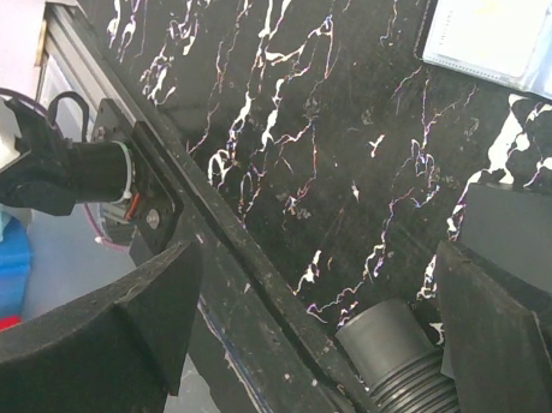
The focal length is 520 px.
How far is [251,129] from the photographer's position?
410 millimetres

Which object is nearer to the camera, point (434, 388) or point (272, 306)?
point (434, 388)

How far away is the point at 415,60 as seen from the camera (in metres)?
0.289

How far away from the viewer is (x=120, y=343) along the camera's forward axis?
9.4 centimetres

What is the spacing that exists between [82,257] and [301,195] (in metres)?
0.427

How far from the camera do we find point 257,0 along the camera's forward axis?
395mm

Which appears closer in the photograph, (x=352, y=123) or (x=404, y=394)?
(x=404, y=394)

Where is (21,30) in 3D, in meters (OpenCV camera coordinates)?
(-0.343, -0.239, 0.726)

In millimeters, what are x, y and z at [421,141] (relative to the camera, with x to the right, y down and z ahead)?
(83, -37, 290)

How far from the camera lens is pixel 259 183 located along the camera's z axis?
0.408m

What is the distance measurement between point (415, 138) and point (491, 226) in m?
0.078

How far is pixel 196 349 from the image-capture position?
1.609 feet

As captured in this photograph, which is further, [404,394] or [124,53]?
[124,53]

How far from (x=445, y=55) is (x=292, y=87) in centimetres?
13.2

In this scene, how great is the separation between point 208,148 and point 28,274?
555 mm

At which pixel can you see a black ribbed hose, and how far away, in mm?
(410, 383), 265 mm

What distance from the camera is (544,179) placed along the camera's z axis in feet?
0.782

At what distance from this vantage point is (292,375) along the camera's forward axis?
0.394m
